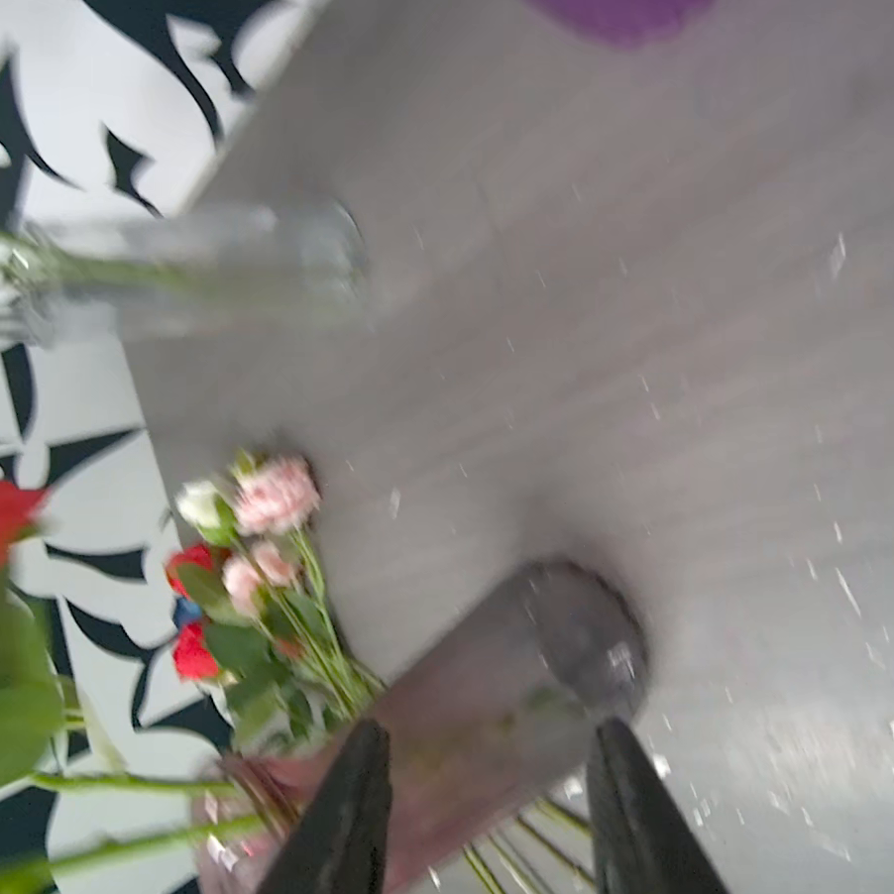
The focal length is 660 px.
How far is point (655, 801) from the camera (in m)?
0.074
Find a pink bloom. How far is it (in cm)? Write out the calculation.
Position in the image: (274, 502)
Edge pixels: (234, 508), (314, 486)
Size in pixels = sqrt((314 - 234)**2 + (508 - 486)**2) = 83 px
Real size ~ 6.5 cm
Distance = focal length * real size / size in pixels = 660 * 6.5 / 83 = 51.7 cm
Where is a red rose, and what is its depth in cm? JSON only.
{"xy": [194, 659], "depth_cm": 61.8}
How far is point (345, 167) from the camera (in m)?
0.491
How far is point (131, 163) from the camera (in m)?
0.633
